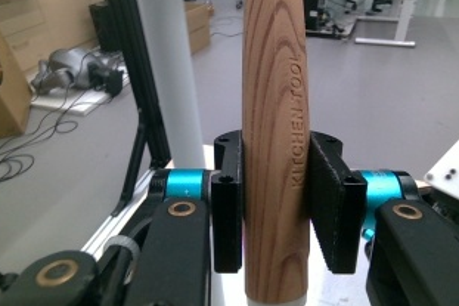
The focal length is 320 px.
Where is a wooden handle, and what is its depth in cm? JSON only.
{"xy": [275, 130], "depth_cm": 9.3}
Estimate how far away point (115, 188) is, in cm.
148.3
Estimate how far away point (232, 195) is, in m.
0.08
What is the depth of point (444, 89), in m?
2.10
